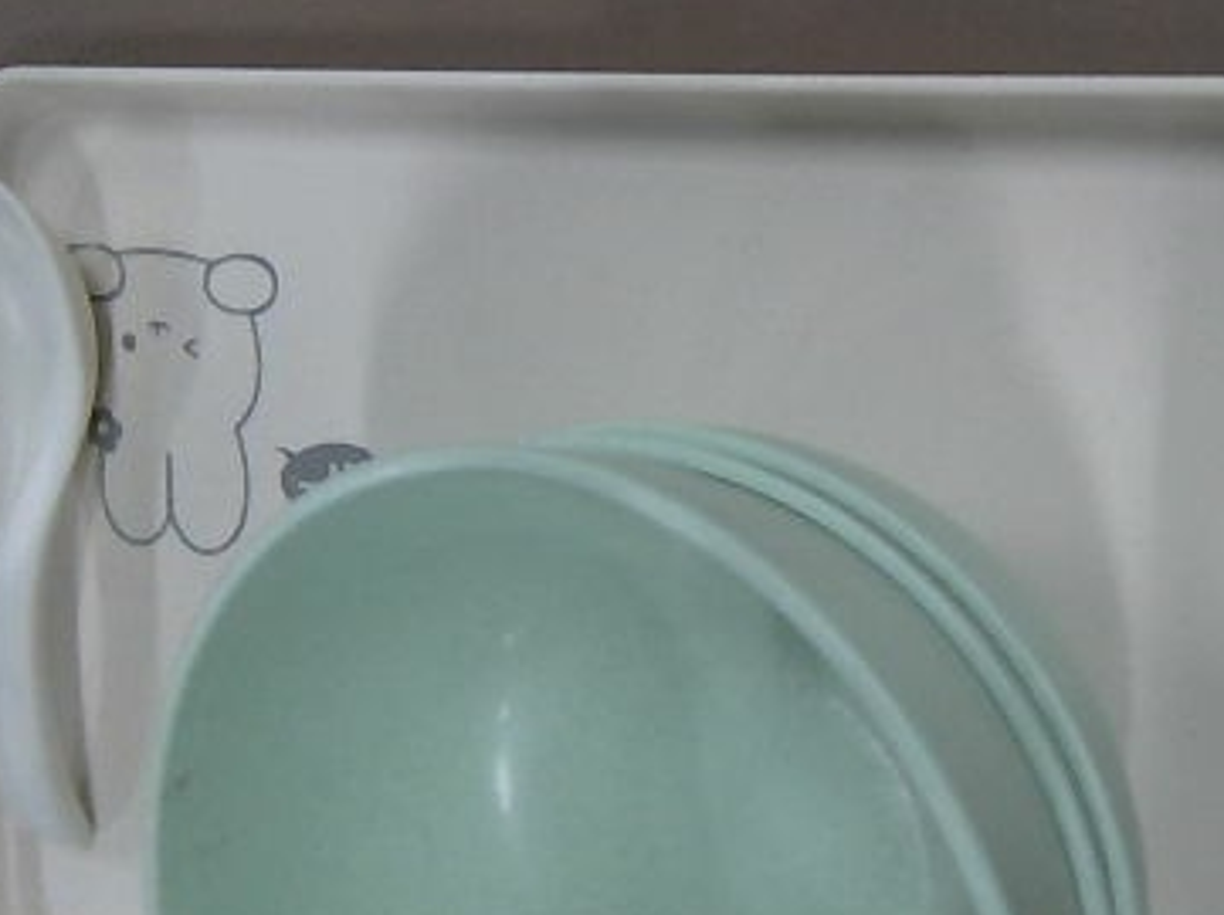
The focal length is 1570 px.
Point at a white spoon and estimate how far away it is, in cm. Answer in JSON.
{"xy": [18, 303], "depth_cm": 31.5}
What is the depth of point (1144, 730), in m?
0.24
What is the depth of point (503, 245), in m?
0.28
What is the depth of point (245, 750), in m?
0.23
